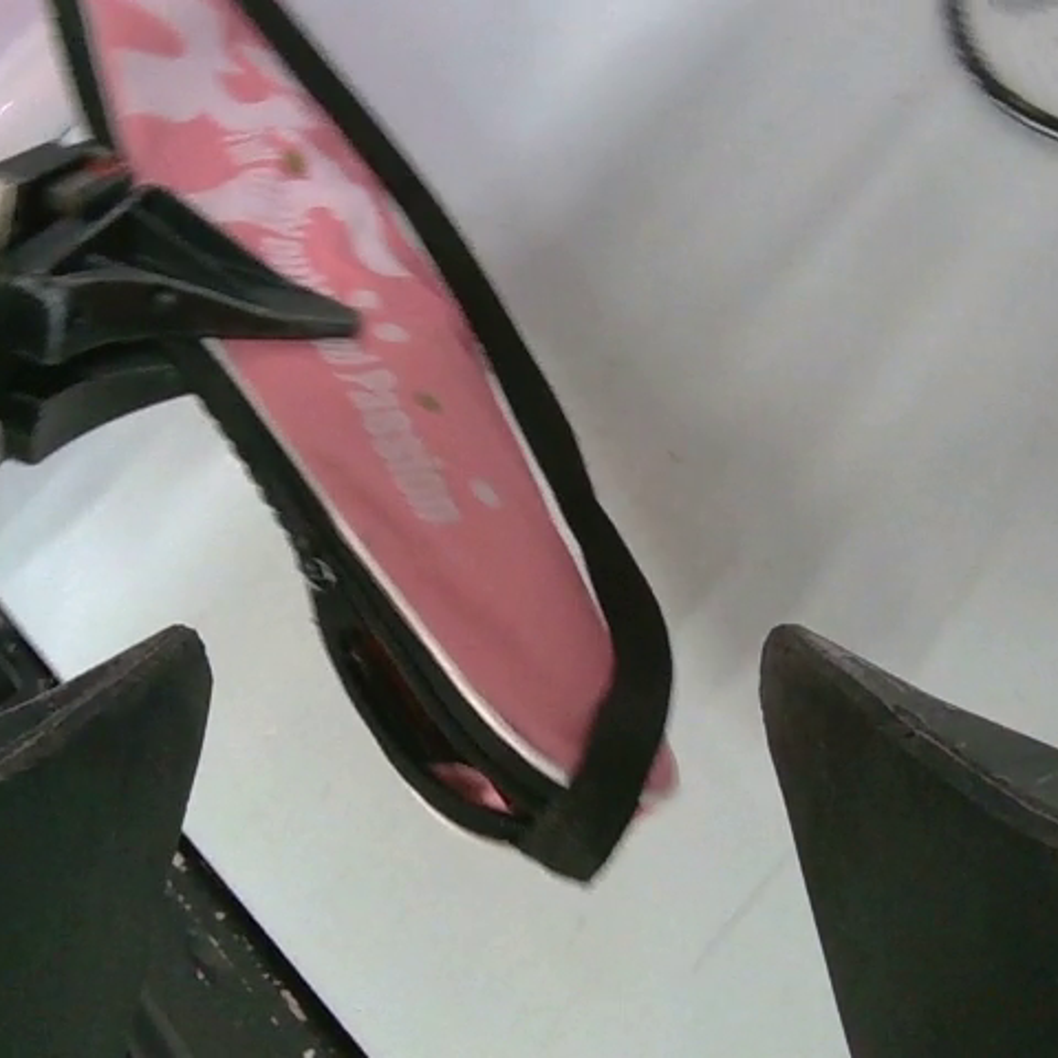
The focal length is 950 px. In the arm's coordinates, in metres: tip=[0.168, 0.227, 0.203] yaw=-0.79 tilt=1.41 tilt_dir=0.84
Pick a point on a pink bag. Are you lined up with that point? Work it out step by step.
Pink bag: pixel (424, 441)
Where the gripper would land if it went straight down: (612, 785)
Error right in the image ≈ -0.051 m
Error up in the image ≈ 0.109 m
Image right, in the arm's axes = (cos(yaw), sin(yaw)) = (cos(-0.79), sin(-0.79)) = (0.704, -0.710)
Image up, in the arm's axes = (-sin(yaw), cos(yaw)) = (0.710, 0.704)
Move = error right · image right + error up · image up = -0.051 · (0.704, -0.710) + 0.109 · (0.710, 0.704) = (0.041, 0.113) m
Goal = tip + move = (0.168, 0.227) + (0.041, 0.113) = (0.209, 0.340) m
Distance to move = √(0.041² + 0.113²) = 0.120 m
Lined up (within 0.02 m)? 0.120 ≥ 0.02, so no
